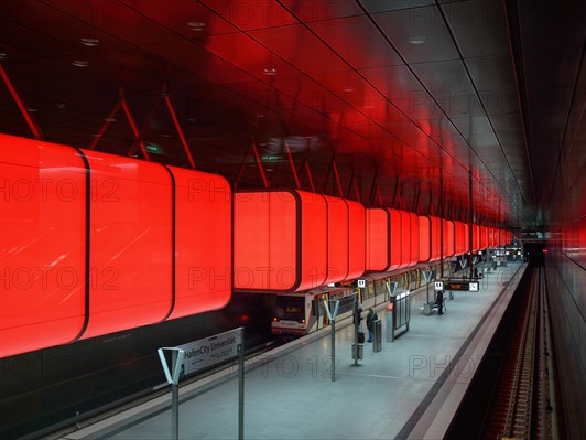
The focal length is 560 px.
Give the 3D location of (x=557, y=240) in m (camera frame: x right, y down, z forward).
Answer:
(7.66, 0.61, 16.11)

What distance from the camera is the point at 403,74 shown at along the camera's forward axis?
4.96 m

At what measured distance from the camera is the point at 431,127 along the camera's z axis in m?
7.71

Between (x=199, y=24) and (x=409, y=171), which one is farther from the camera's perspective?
(x=409, y=171)

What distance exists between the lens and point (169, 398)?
10.5m

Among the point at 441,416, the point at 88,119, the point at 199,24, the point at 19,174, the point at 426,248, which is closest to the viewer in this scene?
the point at 19,174

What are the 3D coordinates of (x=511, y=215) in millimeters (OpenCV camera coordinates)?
(13734, -276, 35013)

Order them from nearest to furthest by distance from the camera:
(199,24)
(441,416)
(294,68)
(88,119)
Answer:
(199,24)
(294,68)
(88,119)
(441,416)

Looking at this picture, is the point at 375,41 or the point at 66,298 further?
the point at 375,41

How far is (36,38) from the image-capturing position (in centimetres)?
420

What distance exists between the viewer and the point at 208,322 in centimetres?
2189

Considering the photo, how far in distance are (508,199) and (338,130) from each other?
16.2 metres

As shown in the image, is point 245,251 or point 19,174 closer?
point 19,174

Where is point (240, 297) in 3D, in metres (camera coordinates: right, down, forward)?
(-2.31, 3.40, 24.69)

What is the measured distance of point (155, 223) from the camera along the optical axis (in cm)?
340

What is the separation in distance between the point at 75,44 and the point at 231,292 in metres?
2.25

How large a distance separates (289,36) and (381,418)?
7565 mm

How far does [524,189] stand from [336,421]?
11640mm

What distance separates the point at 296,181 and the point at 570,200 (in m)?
5.47

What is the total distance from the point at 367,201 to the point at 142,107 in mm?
14898

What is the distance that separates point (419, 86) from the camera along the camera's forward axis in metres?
5.40

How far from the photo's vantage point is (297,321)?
21687mm

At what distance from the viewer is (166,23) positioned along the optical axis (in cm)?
375
